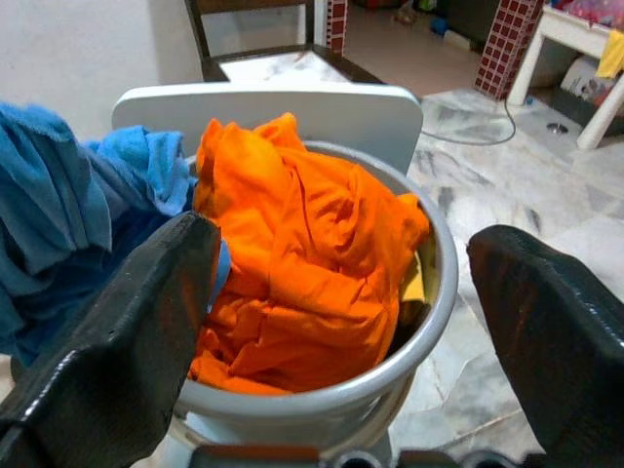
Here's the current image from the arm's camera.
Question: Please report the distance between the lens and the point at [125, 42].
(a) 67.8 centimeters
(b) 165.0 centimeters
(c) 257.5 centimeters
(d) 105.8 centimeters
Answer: d

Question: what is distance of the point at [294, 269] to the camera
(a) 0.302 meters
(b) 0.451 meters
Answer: a

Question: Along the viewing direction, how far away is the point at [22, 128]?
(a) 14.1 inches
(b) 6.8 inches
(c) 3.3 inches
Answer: b

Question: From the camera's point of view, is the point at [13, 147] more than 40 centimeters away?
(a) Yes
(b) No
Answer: b

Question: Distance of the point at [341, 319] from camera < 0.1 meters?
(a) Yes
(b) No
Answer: b

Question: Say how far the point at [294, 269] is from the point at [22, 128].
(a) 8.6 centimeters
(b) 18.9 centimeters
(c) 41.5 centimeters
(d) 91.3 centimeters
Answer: b

